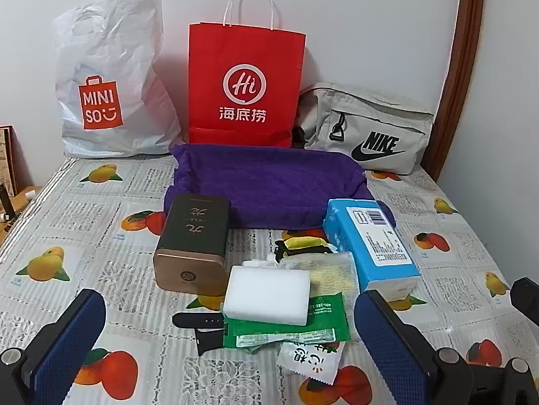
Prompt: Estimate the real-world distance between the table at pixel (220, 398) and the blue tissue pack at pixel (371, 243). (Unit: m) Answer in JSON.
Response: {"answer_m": 0.262}

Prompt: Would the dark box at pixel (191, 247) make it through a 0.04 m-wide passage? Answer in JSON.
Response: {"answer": false}

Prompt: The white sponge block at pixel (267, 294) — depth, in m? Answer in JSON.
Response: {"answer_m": 0.274}

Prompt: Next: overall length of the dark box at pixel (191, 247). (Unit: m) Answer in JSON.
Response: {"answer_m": 0.131}

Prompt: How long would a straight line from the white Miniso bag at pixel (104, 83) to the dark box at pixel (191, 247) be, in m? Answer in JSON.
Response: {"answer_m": 0.348}

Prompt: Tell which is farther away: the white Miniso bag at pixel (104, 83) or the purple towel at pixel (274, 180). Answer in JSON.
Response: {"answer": "purple towel"}

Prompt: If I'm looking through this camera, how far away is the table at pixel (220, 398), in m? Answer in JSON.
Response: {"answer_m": 0.245}

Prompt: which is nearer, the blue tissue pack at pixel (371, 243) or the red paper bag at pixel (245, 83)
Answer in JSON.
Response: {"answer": "blue tissue pack"}

